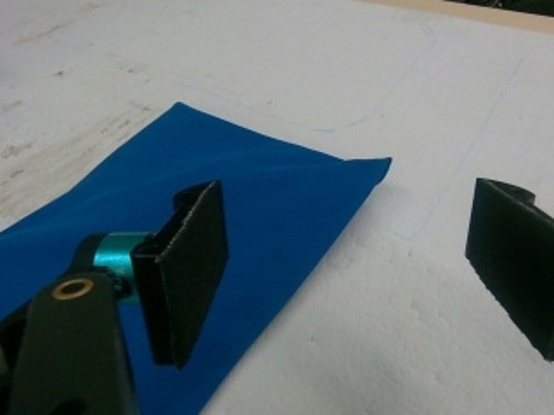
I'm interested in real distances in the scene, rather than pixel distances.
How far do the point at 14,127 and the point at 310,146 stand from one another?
0.250 m

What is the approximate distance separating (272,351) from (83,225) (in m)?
0.139

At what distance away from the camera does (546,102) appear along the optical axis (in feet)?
0.780

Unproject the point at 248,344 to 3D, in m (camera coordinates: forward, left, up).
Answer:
(0.165, 0.012, -0.060)

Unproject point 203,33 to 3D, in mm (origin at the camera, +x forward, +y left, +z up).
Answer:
(391, 74, 178)

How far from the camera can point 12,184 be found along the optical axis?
27.4 cm

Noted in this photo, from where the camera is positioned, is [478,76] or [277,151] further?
[478,76]

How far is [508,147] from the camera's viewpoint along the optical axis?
218mm

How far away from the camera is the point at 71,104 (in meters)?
0.335

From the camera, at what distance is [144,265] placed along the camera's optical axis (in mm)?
73

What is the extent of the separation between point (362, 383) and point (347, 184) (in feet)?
0.341

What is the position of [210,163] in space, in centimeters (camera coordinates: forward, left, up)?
(24.2, 4.1, 2.8)

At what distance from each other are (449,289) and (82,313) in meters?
0.152

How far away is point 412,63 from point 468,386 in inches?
9.65

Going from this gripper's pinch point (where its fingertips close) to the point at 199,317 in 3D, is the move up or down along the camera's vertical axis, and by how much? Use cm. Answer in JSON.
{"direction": "down", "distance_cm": 1.9}

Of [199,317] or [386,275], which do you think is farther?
[386,275]

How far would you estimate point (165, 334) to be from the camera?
7.7cm

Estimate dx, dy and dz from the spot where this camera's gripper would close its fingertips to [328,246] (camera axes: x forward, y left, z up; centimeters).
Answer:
(8.0, -0.8, -1.4)

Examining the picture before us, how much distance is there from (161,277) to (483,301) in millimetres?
146

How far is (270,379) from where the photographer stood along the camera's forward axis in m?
0.156

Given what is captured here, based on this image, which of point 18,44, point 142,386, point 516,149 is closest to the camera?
point 142,386

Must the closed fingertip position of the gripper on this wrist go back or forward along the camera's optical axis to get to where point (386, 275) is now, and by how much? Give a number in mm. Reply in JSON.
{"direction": "forward", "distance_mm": 66}

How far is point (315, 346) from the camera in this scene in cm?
16.1

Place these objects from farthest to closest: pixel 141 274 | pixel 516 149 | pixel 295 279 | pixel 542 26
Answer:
1. pixel 542 26
2. pixel 516 149
3. pixel 295 279
4. pixel 141 274

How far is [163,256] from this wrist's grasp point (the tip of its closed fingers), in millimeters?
55

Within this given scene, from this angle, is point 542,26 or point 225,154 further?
point 542,26

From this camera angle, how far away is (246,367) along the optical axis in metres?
0.161
